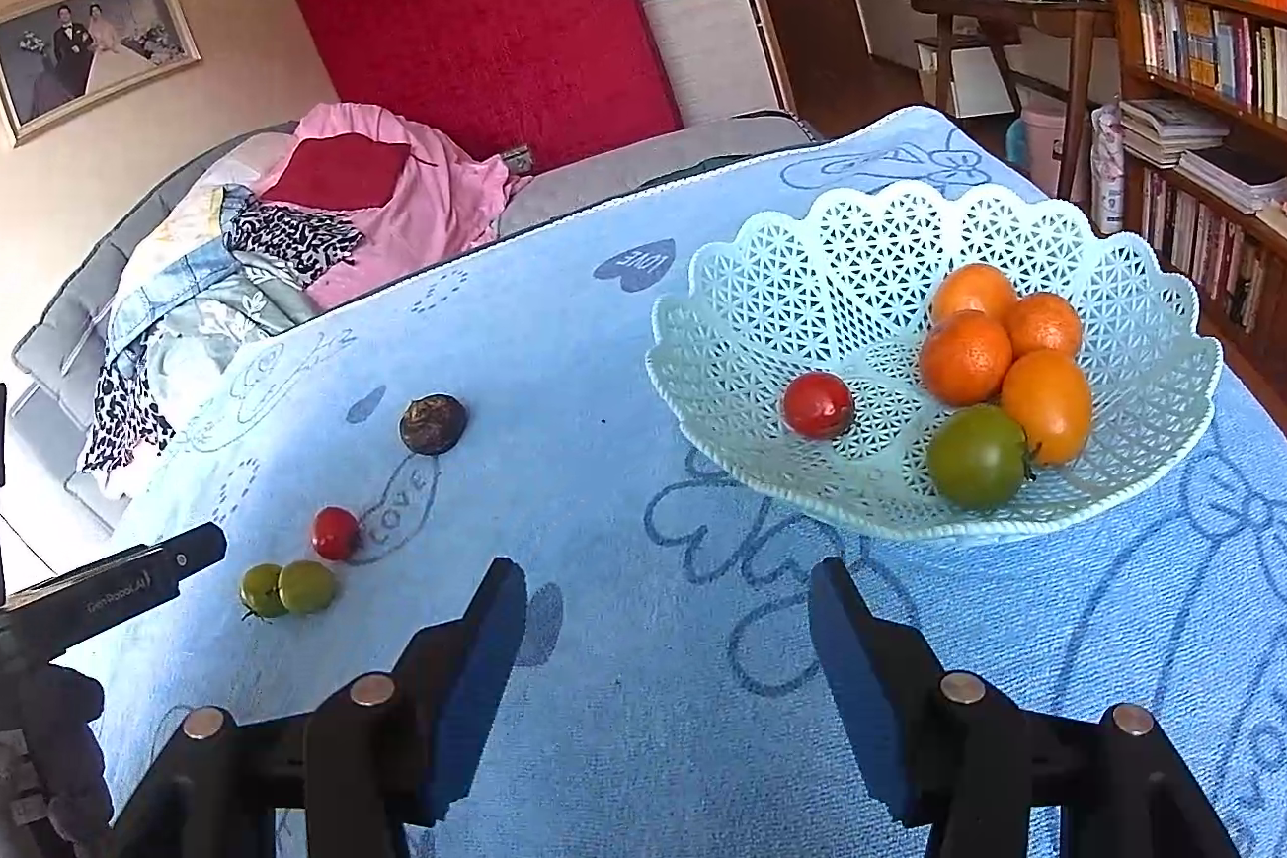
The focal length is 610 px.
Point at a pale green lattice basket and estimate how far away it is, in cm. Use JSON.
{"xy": [867, 246], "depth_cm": 28.5}
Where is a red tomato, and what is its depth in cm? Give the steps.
Pixel: (818, 404)
Edges: (780, 406), (853, 406)
Span in pixels = 853 - 780 = 73 px
Real span ~ 2.9 cm
Distance = focal length * real span / span in pixels = 610 * 2.9 / 73 = 24.2 cm
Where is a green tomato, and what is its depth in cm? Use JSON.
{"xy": [978, 456], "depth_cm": 17.4}
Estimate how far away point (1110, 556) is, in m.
0.158
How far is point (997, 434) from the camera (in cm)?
17.3
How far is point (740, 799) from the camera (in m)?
0.150
